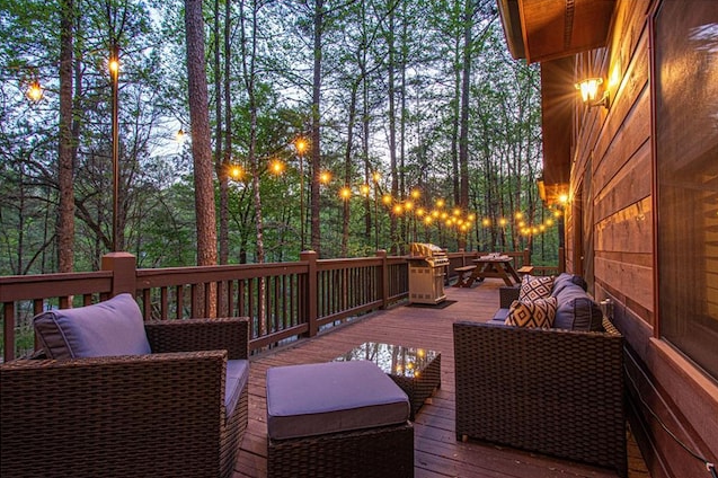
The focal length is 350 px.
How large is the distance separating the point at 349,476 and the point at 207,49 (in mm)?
13361

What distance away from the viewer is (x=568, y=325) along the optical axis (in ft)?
6.11

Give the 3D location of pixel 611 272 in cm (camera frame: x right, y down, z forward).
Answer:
(183, 24, 250)

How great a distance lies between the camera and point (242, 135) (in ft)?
35.9

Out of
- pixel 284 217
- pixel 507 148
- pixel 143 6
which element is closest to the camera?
pixel 143 6

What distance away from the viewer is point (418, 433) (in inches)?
80.2

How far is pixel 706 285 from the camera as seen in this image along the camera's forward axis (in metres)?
1.00

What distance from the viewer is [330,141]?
11.9 m

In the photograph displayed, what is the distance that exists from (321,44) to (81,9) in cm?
565

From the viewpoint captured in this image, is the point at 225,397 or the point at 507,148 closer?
the point at 225,397

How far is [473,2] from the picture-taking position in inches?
478

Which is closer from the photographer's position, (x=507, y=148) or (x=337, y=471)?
(x=337, y=471)

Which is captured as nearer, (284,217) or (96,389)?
(96,389)

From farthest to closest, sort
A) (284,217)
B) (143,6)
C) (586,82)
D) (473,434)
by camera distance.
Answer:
(284,217) > (143,6) > (586,82) > (473,434)

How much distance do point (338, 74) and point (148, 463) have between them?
1208cm

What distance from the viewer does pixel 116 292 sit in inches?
92.0

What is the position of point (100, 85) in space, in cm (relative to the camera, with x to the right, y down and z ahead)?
(-695, -414, 932)

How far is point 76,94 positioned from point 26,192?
3.22m

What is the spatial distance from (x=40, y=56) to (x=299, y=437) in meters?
9.55

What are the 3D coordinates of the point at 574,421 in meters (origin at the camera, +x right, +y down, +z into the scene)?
(1.07, 0.90, 1.71)

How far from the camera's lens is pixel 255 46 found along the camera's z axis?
10.0 m

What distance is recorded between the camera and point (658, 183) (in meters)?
1.38

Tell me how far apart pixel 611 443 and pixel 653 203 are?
1.14m
